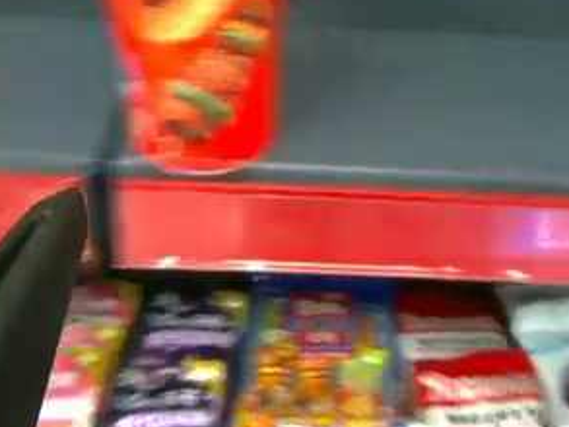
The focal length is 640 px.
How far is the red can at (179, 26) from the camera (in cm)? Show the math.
True span ≈ 6.7 cm
Opposite edges: (111, 26), (280, 26)
Span in pixels = 280 − 111 = 169 px
Depth = focal length × true span / span in pixels = 640 × 6.7 / 169 = 25.4 cm
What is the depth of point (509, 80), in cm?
34.8
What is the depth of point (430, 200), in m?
0.281
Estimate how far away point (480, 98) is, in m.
0.334
